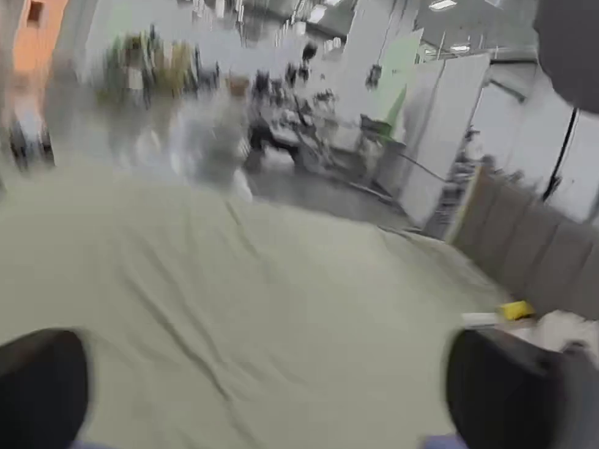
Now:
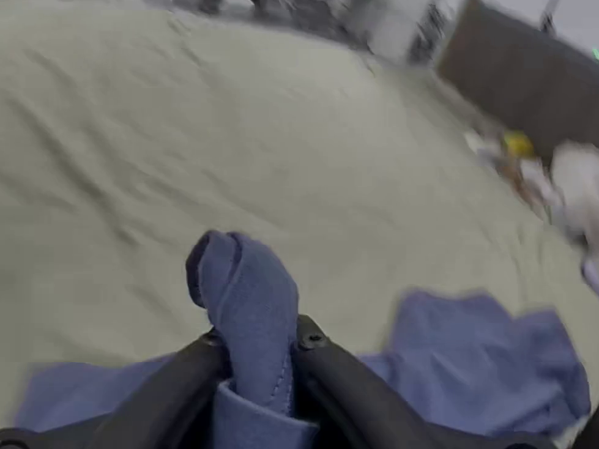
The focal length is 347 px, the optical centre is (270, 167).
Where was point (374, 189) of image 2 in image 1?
[380, 362]
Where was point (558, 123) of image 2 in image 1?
[550, 288]
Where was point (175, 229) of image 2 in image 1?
[253, 392]
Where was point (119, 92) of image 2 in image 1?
[204, 283]
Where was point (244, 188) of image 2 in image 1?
[292, 363]
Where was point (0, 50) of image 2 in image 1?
[105, 226]
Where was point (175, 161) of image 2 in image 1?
[247, 343]
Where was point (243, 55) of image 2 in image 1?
[289, 245]
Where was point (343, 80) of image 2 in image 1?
[367, 264]
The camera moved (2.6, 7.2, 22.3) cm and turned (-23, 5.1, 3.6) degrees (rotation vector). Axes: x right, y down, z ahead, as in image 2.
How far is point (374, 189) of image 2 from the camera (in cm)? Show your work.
Match in image 1: (380, 362)
Lens distortion: too large to triangulate
Estimated depth ≈ 44.3 cm
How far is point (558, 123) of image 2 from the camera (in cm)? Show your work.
Match in image 1: (550, 288)
Lens distortion: too large to triangulate
Estimated depth ≈ 70.2 cm
